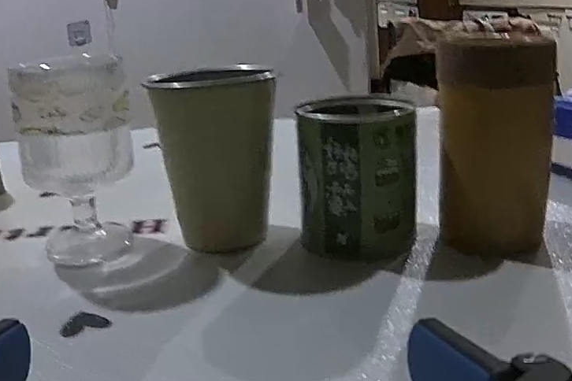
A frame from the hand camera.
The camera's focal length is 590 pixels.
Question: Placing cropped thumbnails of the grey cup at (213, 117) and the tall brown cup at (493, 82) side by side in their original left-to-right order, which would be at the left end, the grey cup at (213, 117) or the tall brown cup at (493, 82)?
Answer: the grey cup

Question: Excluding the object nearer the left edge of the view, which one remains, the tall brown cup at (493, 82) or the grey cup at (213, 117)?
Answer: the tall brown cup

